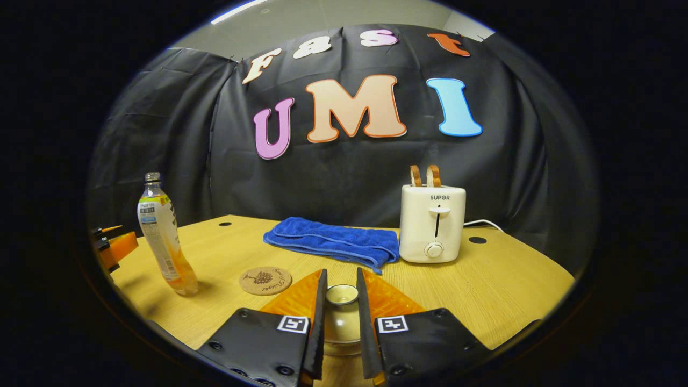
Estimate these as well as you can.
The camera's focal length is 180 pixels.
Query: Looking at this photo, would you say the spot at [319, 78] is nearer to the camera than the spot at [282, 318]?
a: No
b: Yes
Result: a
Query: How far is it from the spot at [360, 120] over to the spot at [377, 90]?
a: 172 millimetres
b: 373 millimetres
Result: a
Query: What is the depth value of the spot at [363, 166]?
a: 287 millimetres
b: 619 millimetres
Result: b
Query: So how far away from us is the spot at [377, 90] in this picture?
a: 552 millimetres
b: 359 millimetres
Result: a
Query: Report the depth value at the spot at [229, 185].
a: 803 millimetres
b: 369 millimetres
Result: a
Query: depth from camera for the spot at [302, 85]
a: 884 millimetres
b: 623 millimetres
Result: b
